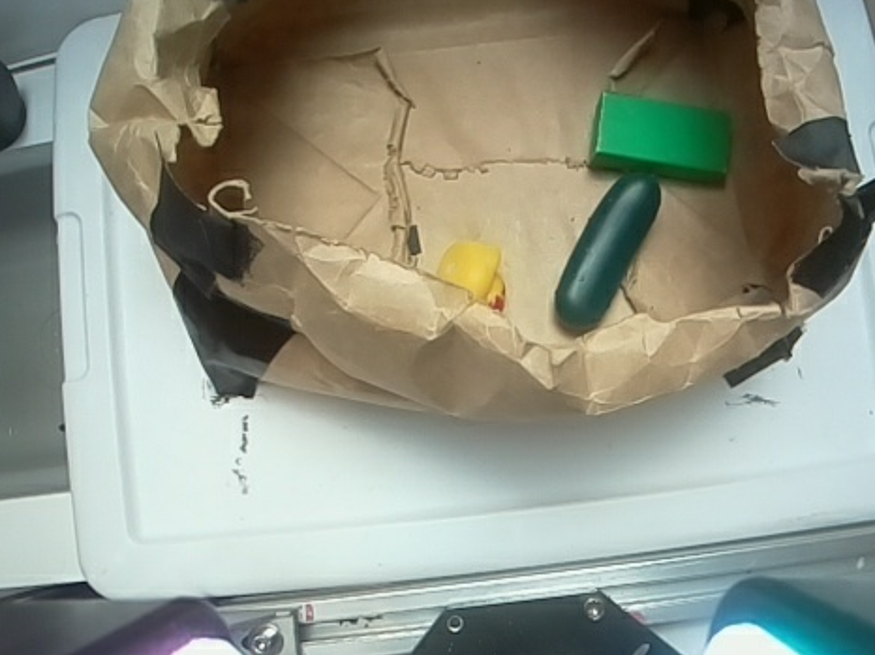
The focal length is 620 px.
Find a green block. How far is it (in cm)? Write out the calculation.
Pixel: (663, 137)
Edge pixels: (592, 129), (731, 150)
Span in pixels = √((731 − 592)² + (150 − 129)²) = 141 px
Real span ≈ 6.5 cm
Depth = focal length × real span / span in pixels = 620 × 6.5 / 141 = 28.6 cm
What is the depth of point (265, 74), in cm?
30.4
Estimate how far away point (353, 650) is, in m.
0.29
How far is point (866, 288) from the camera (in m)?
0.29
